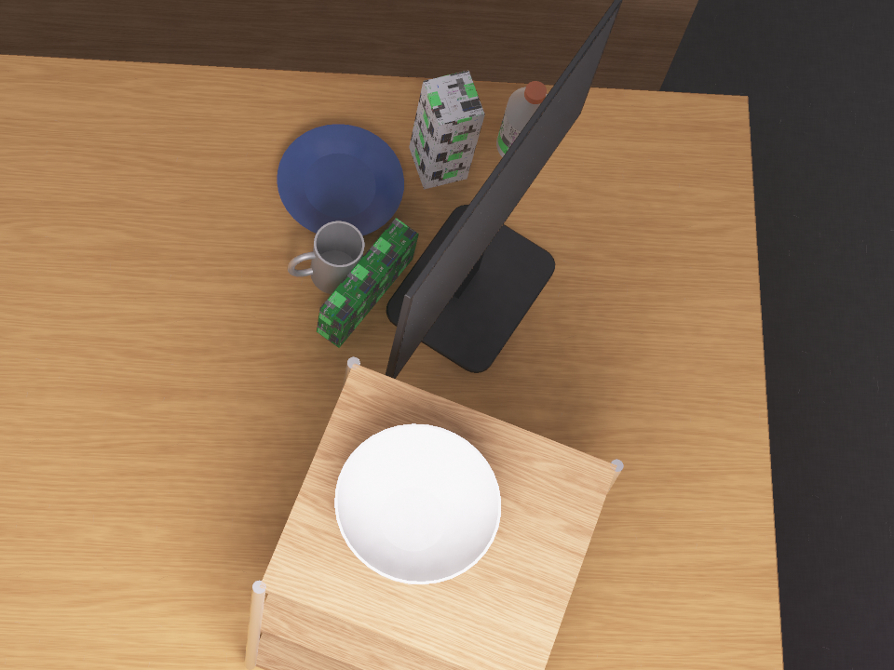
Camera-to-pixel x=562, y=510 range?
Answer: Looks like 2.41 m.
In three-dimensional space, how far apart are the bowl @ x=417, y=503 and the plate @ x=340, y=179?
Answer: I get 0.72 m.
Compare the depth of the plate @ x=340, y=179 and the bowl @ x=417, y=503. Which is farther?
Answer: That's the plate.
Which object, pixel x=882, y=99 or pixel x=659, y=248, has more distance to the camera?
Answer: Pixel x=882, y=99 lies farther out.
